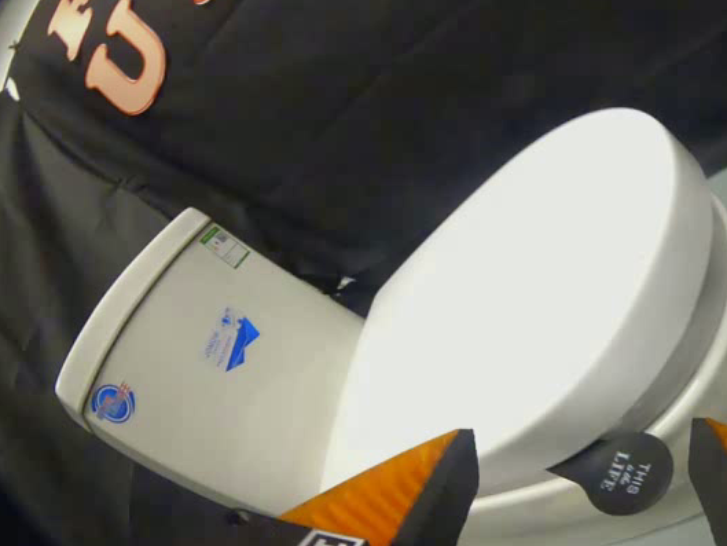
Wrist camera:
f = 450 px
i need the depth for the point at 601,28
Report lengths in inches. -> Estimated at 25.8 in.
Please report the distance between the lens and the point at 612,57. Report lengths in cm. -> It's 69.1 cm away.
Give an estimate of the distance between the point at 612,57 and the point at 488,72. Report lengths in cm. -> Approximately 25.4 cm.
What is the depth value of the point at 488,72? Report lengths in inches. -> It's about 31.7 in away.
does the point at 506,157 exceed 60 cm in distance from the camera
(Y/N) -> Y.
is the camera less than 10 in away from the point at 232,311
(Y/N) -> N.
